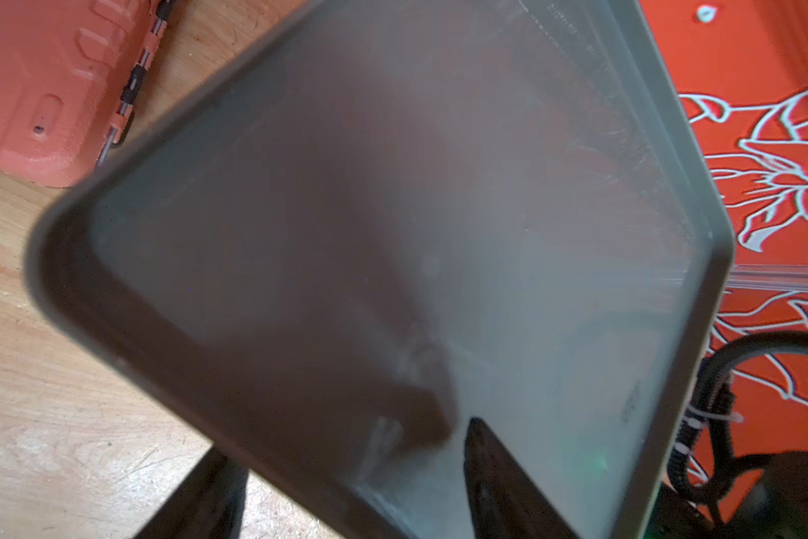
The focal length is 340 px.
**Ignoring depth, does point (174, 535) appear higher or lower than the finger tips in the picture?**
lower

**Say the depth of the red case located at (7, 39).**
17.1 cm

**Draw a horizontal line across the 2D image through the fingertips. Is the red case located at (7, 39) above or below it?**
above

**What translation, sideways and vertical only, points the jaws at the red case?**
17.5 cm to the left, 9.7 cm up

